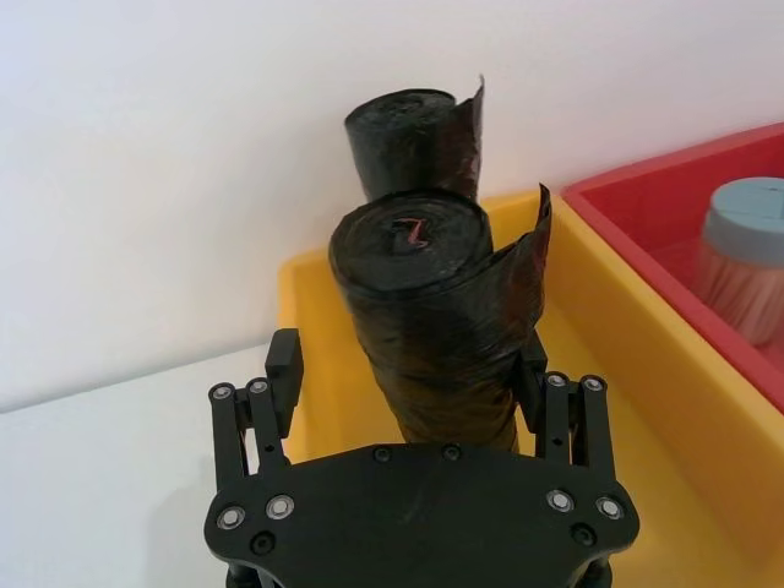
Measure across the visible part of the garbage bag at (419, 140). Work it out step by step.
Actual size ~ 5.7 cm
Opposite edges: (349, 141), (479, 140)
Size in pixels = sqrt((479 - 349)**2 + (141 - 140)**2) = 130 px
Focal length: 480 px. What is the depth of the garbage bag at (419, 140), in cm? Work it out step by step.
Distance = focal length * actual size / size in pixels = 480 * 5.7 / 130 = 21.0 cm
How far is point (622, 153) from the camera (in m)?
0.317
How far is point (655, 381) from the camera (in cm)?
23.0
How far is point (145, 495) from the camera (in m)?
0.279
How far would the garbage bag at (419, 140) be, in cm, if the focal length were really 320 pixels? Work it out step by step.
Distance = focal length * actual size / size in pixels = 320 * 5.7 / 130 = 14.0 cm
